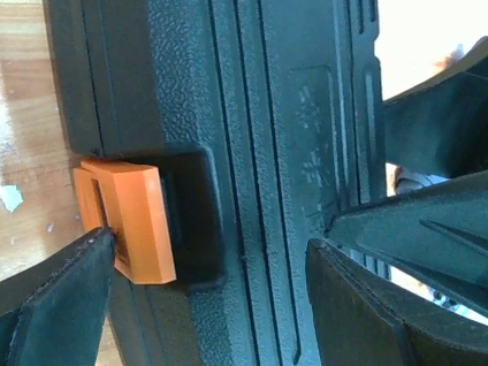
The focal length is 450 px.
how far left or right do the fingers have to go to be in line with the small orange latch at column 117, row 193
1.1 in left to line up with the small orange latch at column 117, row 193.
